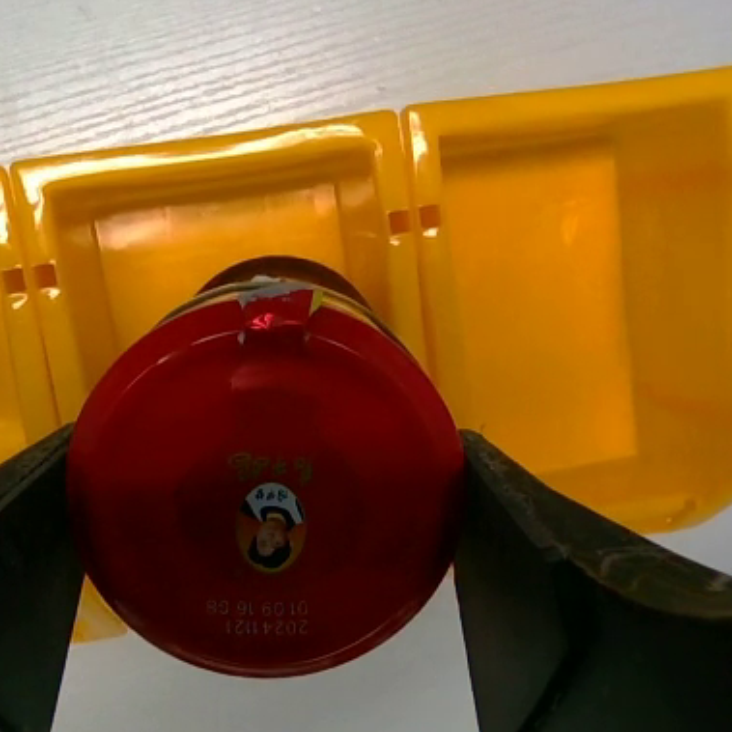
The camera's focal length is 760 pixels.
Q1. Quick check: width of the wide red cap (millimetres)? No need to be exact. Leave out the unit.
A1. 63

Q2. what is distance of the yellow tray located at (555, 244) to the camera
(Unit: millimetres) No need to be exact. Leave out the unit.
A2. 323

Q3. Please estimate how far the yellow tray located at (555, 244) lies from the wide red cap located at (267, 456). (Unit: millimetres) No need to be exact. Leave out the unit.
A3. 244

